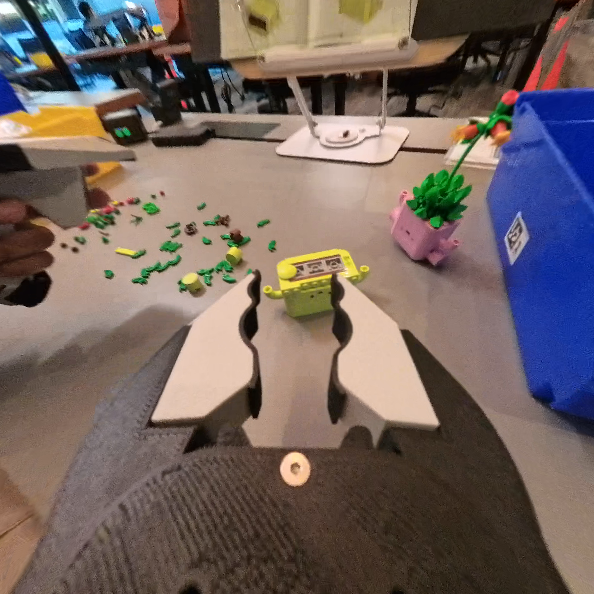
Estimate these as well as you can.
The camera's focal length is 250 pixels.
Pixel (x=52, y=522) and the lime green lego pot seen at (x=313, y=282) sit about 17.5cm from each other.
Of the grey table seen at (x=321, y=199) and the blue bin seen at (x=546, y=257), the lower depth value goes to the blue bin.
distance from the blue bin seen at (x=546, y=257) to the grey table seen at (x=321, y=199) is roughly 26.1cm
From where the picture was taken, the lime green lego pot seen at (x=313, y=282) is about 20.3cm away.
A straight line from the green plant seen at (x=439, y=197) to pixel (x=20, y=152) would be 29.3cm long.
The green plant seen at (x=439, y=197) has a depth from the camera of 20.9cm.
The segment joining pixel (x=42, y=91) and pixel (x=585, y=165) has a length of 552.0cm.
